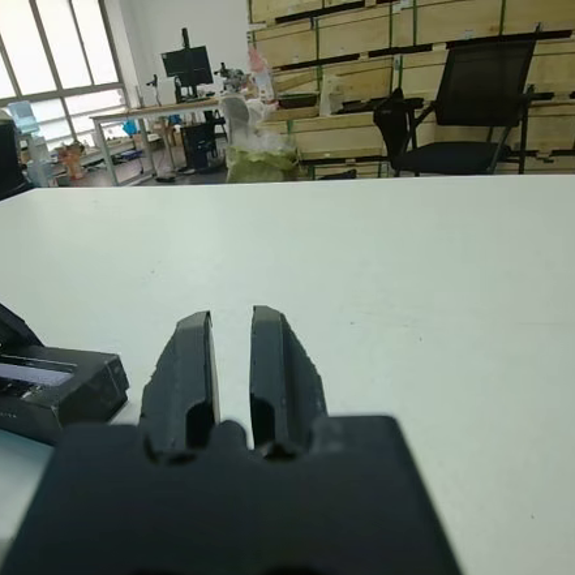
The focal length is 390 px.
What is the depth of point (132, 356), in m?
0.305
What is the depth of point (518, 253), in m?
0.366
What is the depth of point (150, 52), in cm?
414.5
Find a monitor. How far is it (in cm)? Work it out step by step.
Location: (194, 58)
Opposite edges: (166, 72), (208, 64)
Span in the image = √((208 − 166)² + (72 − 64)²) = 43 px
Physical span ≈ 39.7 cm
Distance = focal length × physical span ÷ span in the image = 390 × 39.7 ÷ 43 = 360.1 cm
